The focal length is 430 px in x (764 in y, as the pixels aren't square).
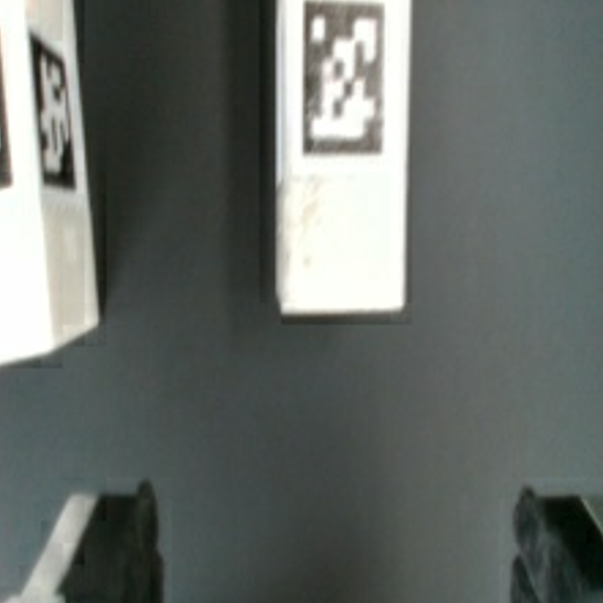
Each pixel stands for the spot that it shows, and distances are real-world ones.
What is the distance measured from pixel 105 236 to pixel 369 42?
0.082 meters

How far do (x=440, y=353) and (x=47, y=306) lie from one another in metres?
0.112

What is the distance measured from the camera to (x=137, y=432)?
131mm

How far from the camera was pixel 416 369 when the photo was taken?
0.460 ft

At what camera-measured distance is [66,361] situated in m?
0.128

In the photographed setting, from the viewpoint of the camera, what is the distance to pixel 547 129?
141 mm

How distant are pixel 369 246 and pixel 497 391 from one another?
6.8 centimetres

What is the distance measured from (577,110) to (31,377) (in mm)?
177

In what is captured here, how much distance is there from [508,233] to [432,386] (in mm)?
38

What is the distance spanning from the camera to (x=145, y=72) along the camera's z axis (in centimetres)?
12.7

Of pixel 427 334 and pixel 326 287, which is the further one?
pixel 427 334

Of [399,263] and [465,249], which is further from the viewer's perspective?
[465,249]

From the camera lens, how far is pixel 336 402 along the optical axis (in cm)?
13.8

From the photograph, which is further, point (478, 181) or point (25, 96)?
point (478, 181)

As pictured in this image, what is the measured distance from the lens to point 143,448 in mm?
132

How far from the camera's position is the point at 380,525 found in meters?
0.141

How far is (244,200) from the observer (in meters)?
0.132

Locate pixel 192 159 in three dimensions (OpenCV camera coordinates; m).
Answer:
(-0.033, -0.024, 0.130)

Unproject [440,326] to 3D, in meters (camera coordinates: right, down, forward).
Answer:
(0.046, 0.005, 0.141)

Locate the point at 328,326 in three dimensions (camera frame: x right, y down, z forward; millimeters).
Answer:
(9, 4, 136)
